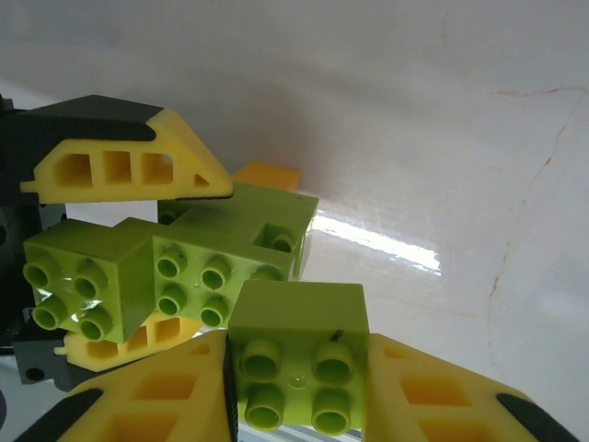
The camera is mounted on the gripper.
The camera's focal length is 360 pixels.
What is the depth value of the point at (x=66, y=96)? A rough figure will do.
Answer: Around 22 cm.
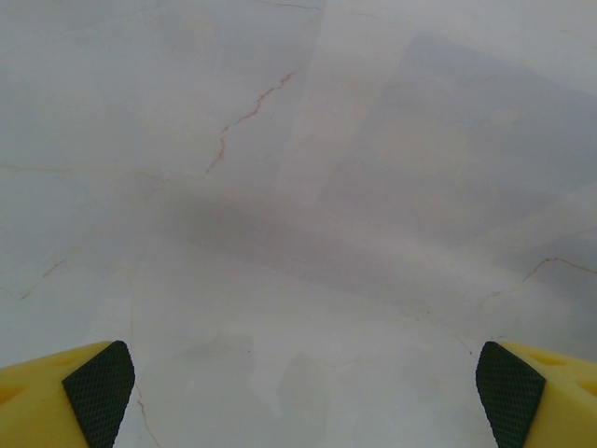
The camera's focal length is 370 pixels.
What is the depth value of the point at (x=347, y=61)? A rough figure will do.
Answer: Around 26 cm.
